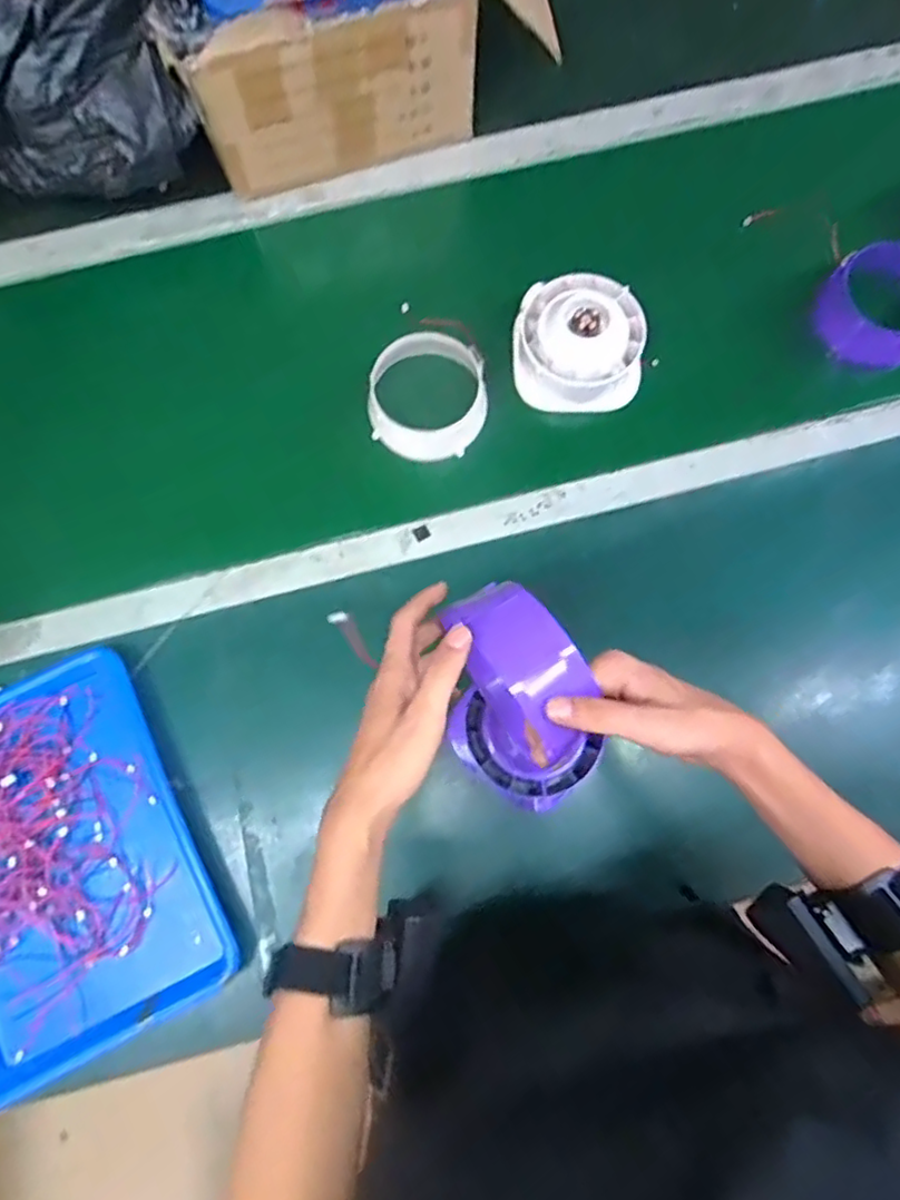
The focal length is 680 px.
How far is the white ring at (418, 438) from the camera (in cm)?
71.5
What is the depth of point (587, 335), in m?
0.698
